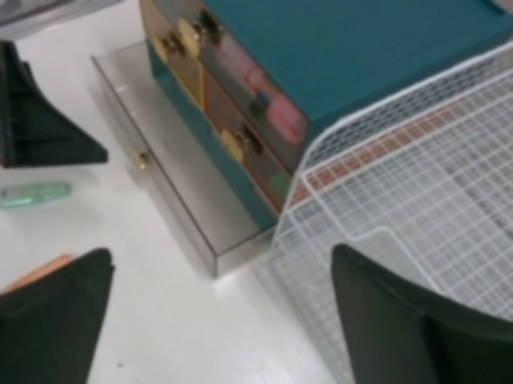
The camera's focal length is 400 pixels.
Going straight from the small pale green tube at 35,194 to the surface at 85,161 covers 17.2 centimeters.
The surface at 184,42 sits 41.4 centimeters from the camera.
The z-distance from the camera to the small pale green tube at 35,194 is 47.9 centimeters.
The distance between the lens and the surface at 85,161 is 35.7 centimeters.
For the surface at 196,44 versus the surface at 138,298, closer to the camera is the surface at 196,44.
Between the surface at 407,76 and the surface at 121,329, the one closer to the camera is the surface at 407,76.
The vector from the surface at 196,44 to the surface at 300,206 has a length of 17.6 centimeters.
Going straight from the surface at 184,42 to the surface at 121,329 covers 30.9 centimeters.
